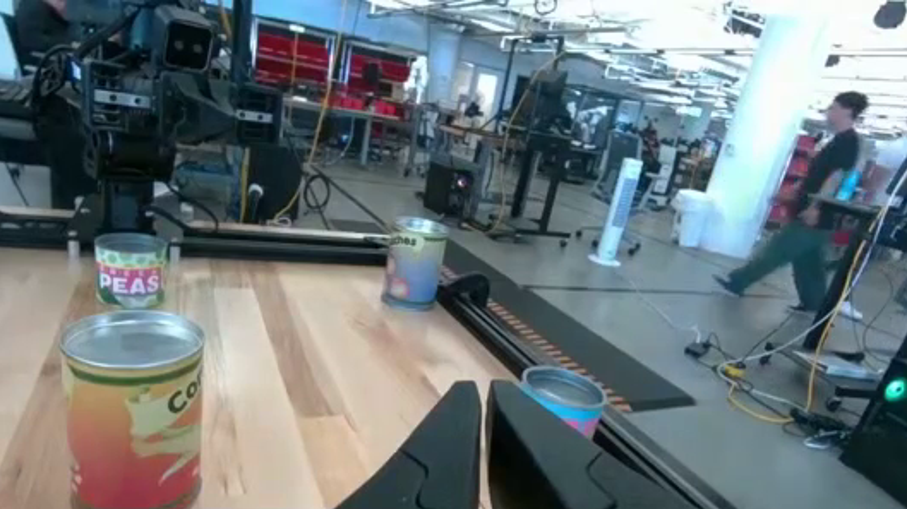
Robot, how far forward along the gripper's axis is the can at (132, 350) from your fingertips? 15 centimeters
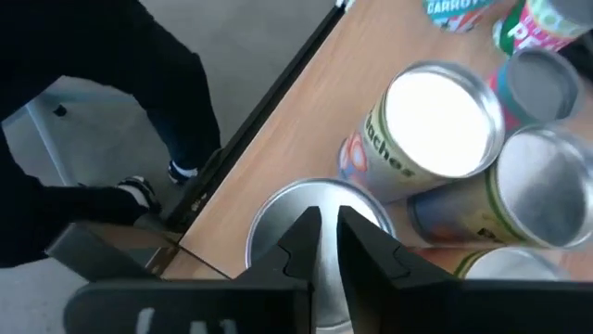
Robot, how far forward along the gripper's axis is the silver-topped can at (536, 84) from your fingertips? 15 centimeters
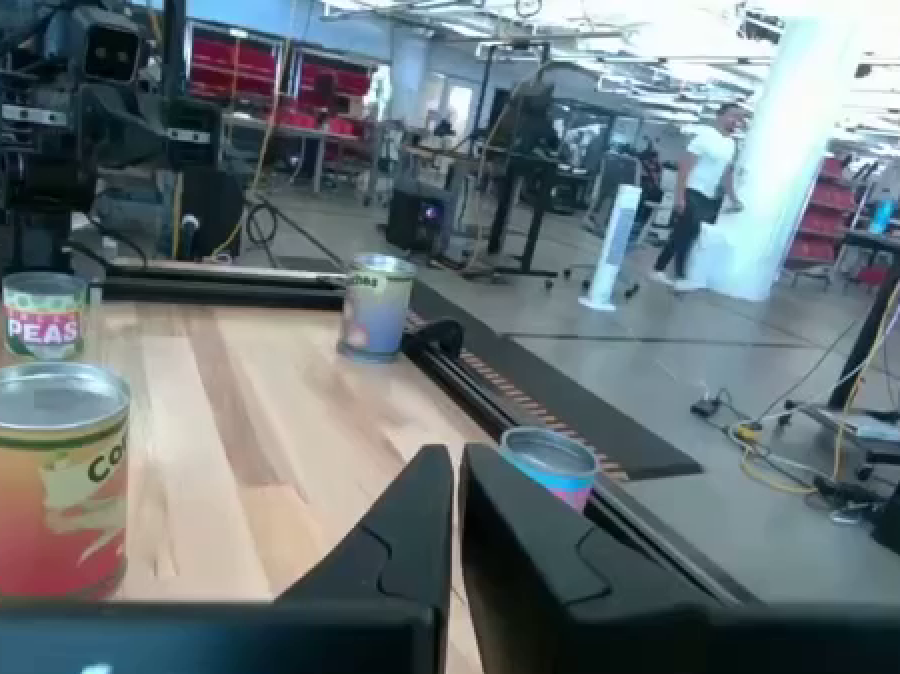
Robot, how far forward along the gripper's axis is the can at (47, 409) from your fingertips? 15 centimeters
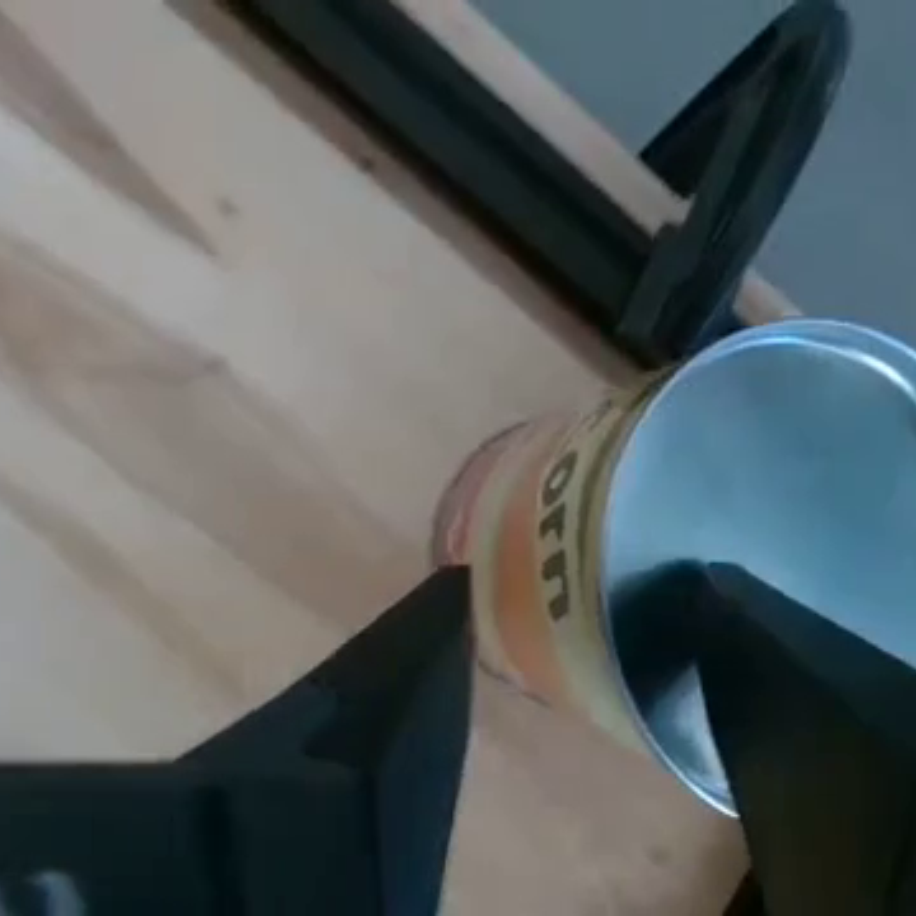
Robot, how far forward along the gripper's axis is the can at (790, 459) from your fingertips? 1 centimeter
